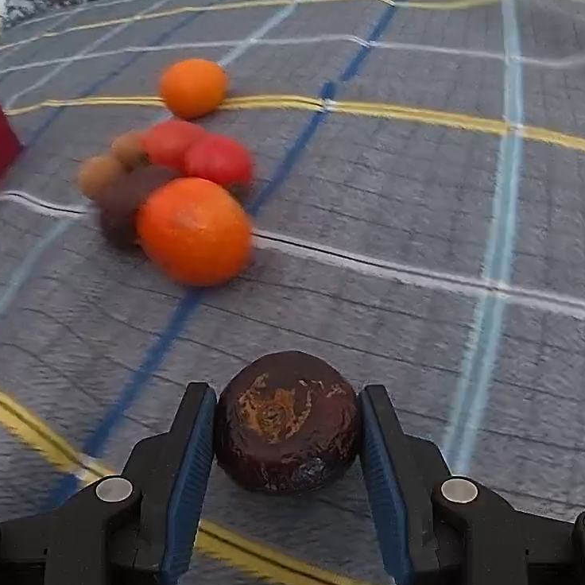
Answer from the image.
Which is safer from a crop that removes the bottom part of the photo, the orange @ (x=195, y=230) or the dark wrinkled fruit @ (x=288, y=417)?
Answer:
the orange
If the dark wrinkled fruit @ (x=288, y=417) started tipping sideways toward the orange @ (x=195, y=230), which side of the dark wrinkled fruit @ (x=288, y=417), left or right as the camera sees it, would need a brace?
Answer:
left
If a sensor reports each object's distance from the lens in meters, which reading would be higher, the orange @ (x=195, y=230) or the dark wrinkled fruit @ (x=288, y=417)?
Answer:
the orange
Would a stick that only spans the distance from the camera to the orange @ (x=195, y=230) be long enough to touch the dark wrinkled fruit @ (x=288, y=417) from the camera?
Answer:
yes
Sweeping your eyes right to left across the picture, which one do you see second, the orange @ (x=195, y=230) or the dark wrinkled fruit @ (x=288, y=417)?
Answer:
the orange
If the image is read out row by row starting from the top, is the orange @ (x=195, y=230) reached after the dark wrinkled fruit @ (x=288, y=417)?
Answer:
no
